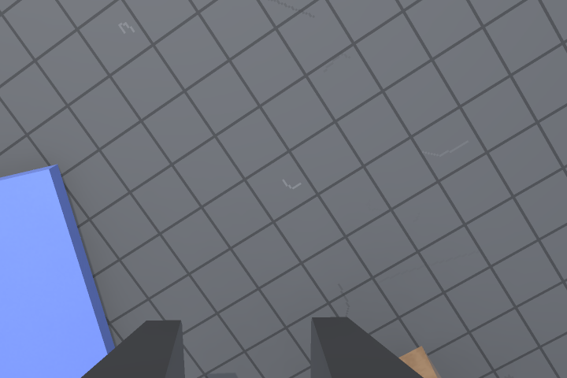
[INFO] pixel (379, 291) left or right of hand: right
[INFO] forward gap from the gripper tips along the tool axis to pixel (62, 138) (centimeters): 2.4
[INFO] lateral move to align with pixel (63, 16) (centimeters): 4.2 to the left
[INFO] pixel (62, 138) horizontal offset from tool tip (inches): 1.7 to the left
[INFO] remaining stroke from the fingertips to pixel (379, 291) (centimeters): 1.9
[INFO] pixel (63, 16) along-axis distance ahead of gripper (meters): 0.025
